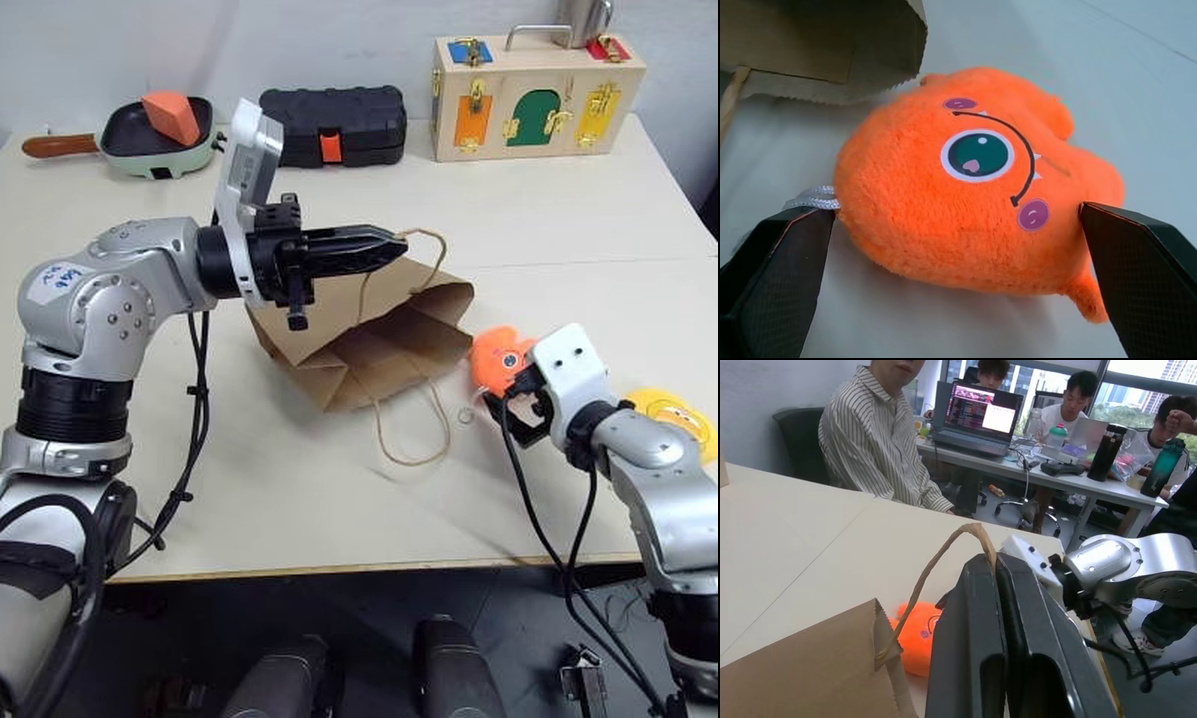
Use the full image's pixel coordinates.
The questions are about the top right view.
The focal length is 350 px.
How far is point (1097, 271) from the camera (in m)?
0.088
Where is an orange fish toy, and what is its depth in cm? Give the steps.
Pixel: (968, 196)
Edge pixels: (843, 147), (1079, 204)
Span in pixels = √((1079 − 843)² + (204 − 147)²) = 243 px
Actual span ≈ 7.2 cm
Distance = focal length × actual span / span in pixels = 350 × 7.2 / 243 = 10.4 cm
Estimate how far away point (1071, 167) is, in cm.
10.9
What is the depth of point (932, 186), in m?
0.096
